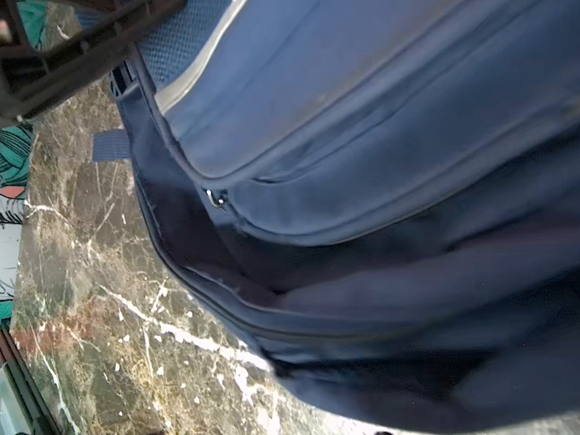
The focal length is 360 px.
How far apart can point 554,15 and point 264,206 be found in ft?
0.332

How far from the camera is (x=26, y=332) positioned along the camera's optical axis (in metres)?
0.461

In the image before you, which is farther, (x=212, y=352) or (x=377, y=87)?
(x=212, y=352)

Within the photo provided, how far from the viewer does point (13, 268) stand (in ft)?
1.752

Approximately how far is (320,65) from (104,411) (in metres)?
0.339

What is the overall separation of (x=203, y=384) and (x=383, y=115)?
196mm

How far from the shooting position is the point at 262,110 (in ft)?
0.437

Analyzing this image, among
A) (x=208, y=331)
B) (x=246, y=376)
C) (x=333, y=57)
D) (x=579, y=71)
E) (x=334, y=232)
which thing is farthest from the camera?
(x=208, y=331)

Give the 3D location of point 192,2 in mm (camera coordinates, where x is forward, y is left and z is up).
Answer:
(144, 39, 78)

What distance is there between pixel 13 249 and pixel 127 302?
14.62 inches

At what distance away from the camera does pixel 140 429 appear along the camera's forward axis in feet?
0.896

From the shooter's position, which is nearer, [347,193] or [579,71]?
[579,71]

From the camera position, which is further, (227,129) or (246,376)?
(246,376)

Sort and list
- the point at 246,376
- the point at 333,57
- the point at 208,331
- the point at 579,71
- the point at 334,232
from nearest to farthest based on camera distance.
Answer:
the point at 579,71, the point at 333,57, the point at 334,232, the point at 246,376, the point at 208,331

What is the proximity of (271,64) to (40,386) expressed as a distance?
1.597 ft

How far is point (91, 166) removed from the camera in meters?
0.356

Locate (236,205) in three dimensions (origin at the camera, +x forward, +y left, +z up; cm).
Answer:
(16.2, 2.5, 0.4)

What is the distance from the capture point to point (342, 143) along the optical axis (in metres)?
0.124

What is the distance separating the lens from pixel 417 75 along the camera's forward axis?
0.347ft

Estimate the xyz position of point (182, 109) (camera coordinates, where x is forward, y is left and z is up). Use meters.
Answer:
(0.153, 0.046, 0.042)

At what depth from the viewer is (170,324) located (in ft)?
0.840

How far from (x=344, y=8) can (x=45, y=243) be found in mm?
463

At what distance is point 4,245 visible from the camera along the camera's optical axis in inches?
20.43
